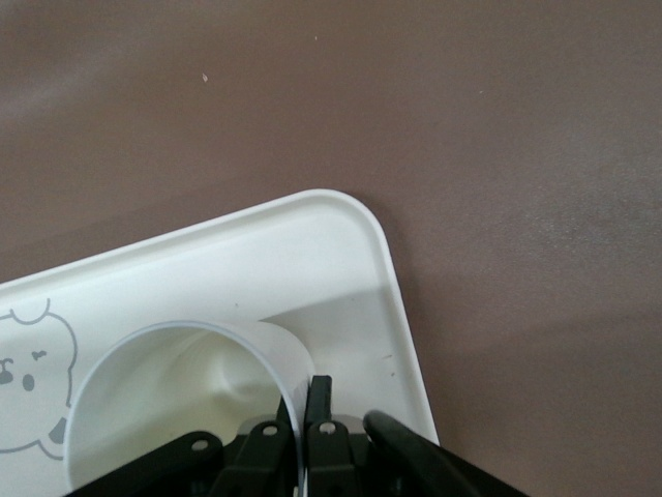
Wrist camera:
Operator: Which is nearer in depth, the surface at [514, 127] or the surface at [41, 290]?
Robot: The surface at [514, 127]
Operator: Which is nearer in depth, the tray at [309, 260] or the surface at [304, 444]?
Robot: The surface at [304, 444]
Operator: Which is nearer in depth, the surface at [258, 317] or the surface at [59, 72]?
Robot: The surface at [258, 317]
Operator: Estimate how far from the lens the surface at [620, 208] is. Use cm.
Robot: About 17.6 cm
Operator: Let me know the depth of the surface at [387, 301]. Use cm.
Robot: About 19.0 cm
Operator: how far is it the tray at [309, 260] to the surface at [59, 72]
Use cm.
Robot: About 19.5 cm
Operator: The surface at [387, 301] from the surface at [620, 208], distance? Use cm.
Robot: About 11.1 cm
